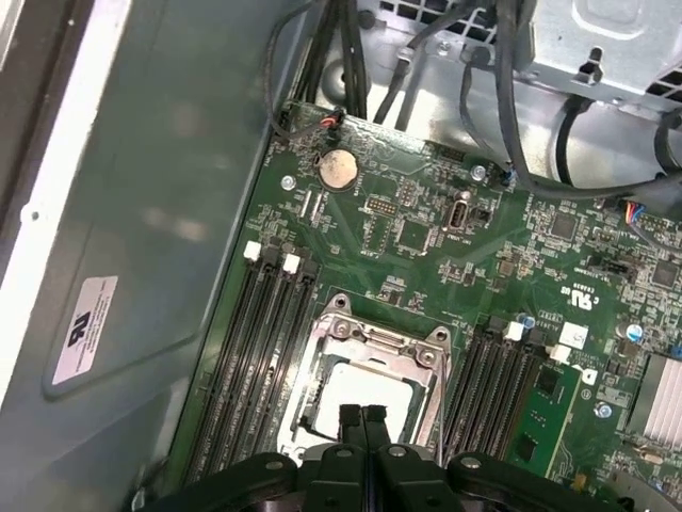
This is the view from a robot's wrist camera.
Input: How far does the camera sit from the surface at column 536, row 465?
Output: 19.4 centimetres
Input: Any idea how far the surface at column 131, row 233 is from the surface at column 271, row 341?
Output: 11.5 centimetres
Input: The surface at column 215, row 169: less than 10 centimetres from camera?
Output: no
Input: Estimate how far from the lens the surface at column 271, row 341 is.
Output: 22.4 centimetres
